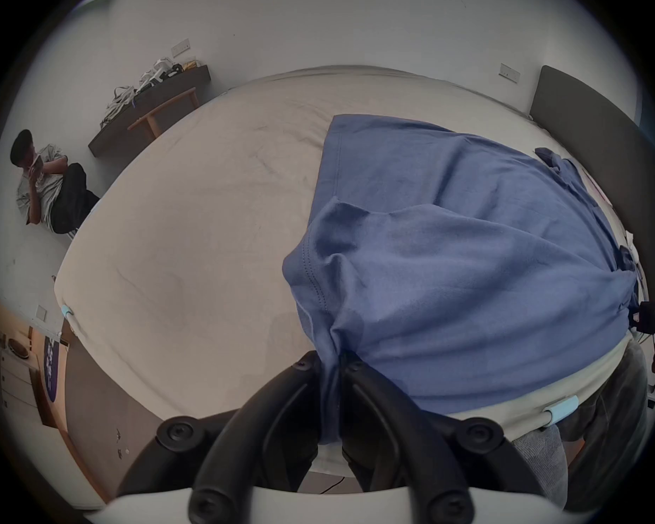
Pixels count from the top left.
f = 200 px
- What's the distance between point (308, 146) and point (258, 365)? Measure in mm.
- 240 mm
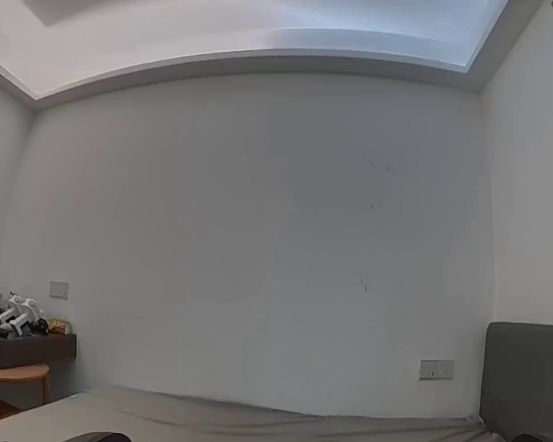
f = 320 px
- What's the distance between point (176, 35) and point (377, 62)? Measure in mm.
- 1282 mm
